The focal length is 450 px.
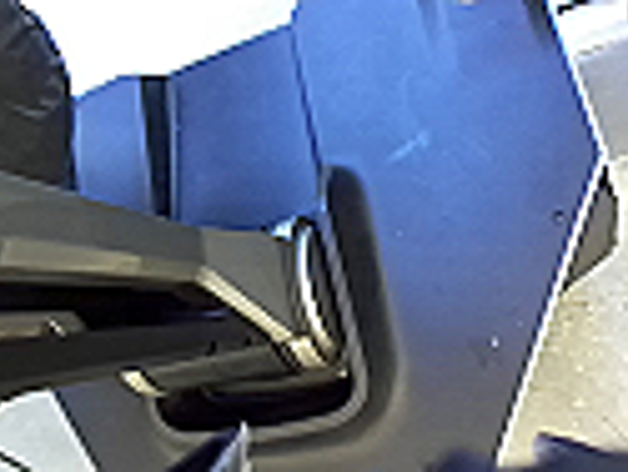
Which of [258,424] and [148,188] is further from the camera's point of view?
[148,188]

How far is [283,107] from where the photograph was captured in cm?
47.6

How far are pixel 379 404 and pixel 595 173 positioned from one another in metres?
0.248

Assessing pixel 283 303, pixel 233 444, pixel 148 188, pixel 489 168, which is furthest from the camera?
pixel 148 188

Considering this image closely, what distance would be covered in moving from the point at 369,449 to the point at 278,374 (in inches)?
3.69

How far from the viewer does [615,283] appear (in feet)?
1.923

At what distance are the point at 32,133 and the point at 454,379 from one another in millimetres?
357

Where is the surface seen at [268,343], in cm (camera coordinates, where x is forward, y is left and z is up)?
(31.7, 3.1, -7.5)

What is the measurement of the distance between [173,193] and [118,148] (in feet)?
0.280

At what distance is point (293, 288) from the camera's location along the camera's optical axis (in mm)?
322

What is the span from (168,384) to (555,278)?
318mm

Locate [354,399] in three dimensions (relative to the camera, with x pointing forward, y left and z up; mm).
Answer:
(356, -32, -128)

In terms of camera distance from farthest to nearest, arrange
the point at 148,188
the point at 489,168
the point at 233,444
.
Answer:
the point at 148,188, the point at 489,168, the point at 233,444

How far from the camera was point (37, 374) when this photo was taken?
169mm

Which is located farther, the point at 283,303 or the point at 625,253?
the point at 625,253

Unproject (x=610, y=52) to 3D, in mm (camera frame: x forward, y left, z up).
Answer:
(618, -412, 256)

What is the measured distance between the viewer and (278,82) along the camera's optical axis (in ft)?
1.589

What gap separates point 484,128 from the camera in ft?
1.249

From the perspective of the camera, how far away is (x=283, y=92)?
1.572ft

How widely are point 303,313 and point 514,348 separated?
0.166 meters

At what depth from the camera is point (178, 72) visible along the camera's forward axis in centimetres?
55.7

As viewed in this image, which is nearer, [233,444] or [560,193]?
[233,444]

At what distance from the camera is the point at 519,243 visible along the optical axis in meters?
0.355
